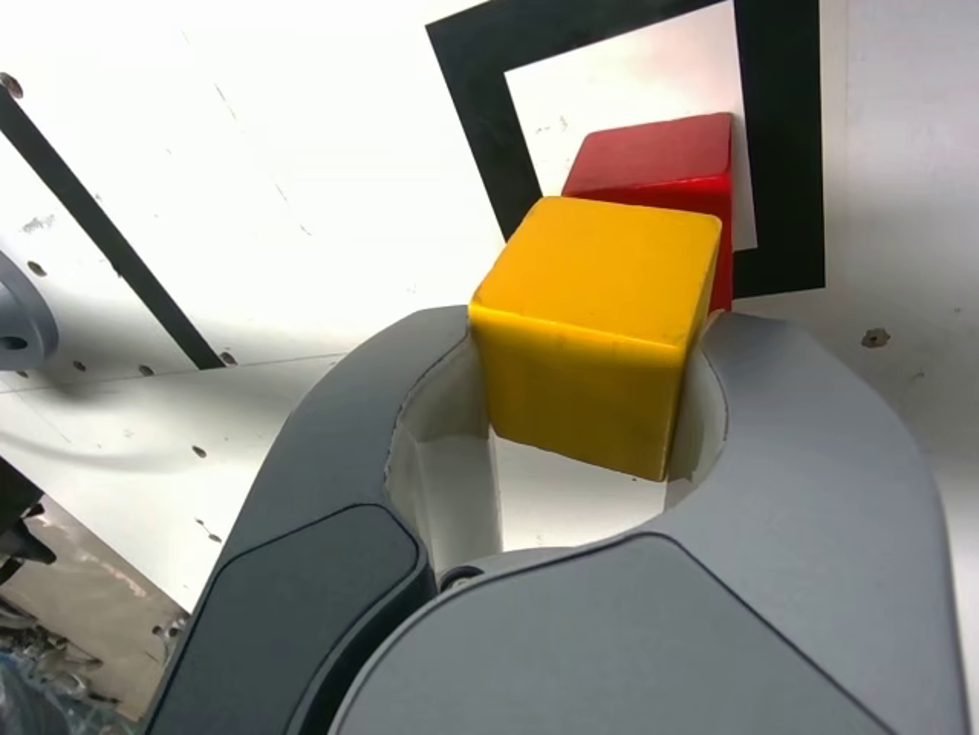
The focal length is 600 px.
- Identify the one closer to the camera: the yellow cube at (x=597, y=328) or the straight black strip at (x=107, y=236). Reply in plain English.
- Checking the yellow cube at (x=597, y=328) against the straight black strip at (x=107, y=236), the one with less depth is the yellow cube.
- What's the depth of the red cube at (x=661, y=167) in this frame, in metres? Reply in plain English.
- In this image, the depth of the red cube at (x=661, y=167) is roughly 0.144 m.
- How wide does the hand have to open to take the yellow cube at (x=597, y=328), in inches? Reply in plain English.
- Width-wise, the yellow cube at (x=597, y=328) comes in at 1.5 in.
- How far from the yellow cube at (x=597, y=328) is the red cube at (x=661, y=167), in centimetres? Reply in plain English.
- Straight-line distance, the red cube at (x=661, y=167) to the yellow cube at (x=597, y=328): 6.7 cm.
